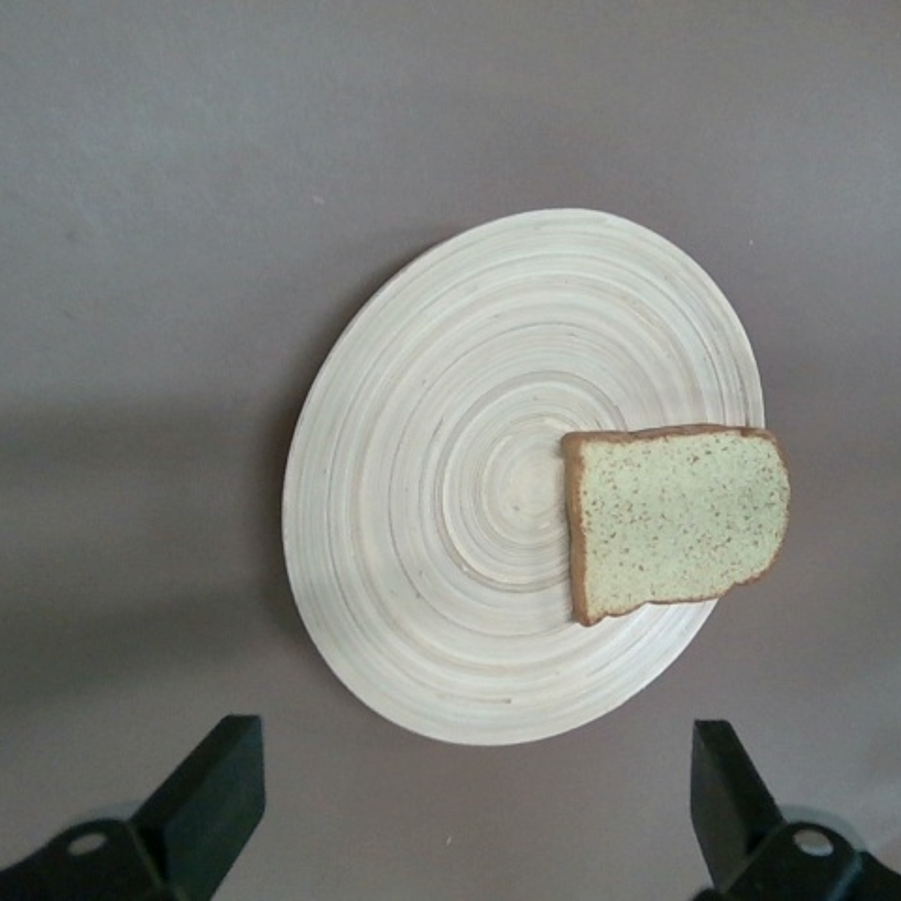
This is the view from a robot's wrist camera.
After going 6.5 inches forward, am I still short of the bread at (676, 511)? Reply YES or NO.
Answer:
YES
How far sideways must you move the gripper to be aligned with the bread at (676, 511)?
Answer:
right: 10.1 centimetres
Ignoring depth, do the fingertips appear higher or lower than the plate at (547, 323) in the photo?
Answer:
lower
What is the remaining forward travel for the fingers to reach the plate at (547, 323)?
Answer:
24.2 centimetres
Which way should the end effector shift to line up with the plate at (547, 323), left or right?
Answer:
right
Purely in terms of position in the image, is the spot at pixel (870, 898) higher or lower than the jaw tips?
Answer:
lower
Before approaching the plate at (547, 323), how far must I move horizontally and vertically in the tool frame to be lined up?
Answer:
right: 2.1 centimetres and up: 11.5 centimetres
